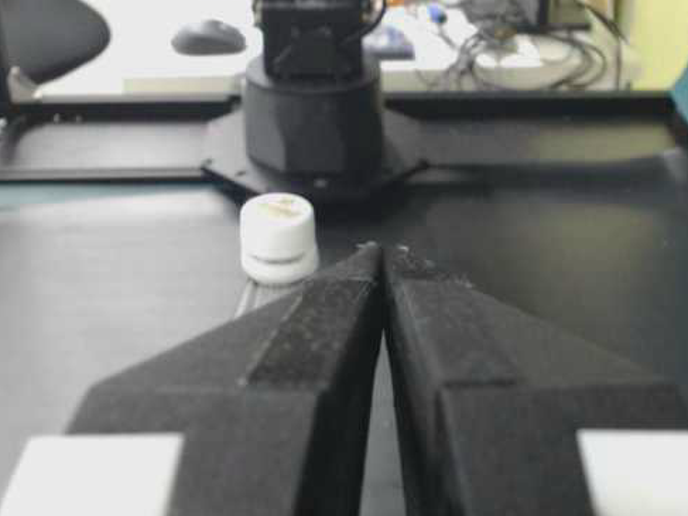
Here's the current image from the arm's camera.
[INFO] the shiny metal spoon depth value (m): no shiny metal spoon visible
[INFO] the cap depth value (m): 0.379
